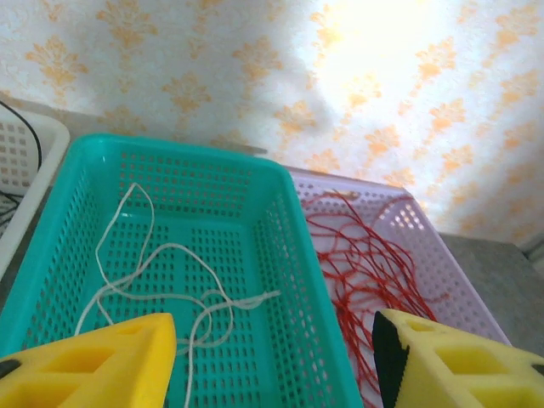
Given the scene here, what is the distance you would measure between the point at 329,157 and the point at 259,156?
0.106 meters

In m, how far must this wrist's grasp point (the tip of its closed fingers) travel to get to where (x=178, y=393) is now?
0.279

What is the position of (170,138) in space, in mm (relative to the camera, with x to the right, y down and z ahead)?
(-131, -90, 448)

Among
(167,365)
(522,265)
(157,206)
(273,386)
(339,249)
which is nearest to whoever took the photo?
(167,365)

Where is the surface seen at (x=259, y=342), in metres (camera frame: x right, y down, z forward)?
(-0.009, 0.155, 0.376)

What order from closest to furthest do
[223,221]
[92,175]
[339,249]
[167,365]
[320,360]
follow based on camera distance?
[167,365] → [320,360] → [92,175] → [223,221] → [339,249]

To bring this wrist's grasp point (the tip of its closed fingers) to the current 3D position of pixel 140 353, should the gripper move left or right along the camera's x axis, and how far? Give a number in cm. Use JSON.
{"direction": "left", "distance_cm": 3.0}

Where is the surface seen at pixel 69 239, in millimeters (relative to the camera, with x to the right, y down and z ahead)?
(-189, 33, 315)

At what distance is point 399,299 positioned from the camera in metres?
0.488

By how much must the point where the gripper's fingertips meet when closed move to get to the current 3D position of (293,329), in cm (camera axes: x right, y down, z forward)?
(2.5, 9.3, 24.9)

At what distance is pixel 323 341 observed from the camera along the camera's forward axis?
0.985ft

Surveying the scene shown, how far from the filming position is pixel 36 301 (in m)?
0.252

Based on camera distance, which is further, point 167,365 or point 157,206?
point 157,206

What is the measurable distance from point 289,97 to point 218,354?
0.317 metres

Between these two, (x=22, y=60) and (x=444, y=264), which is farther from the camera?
(x=444, y=264)

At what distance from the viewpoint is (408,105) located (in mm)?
456

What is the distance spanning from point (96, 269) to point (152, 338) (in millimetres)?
340

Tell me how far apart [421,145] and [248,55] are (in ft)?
0.974

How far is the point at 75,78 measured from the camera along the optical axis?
380mm

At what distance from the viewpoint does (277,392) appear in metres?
0.338

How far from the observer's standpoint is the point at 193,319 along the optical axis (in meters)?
0.372

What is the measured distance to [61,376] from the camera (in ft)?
0.202

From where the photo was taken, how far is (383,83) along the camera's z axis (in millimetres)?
429

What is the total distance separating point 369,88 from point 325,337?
12.22 inches

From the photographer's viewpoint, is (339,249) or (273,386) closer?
(273,386)

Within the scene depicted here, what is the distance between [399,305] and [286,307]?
207 millimetres

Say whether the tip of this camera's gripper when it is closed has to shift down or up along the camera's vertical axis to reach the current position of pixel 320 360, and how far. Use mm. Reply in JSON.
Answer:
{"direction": "down", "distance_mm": 105}
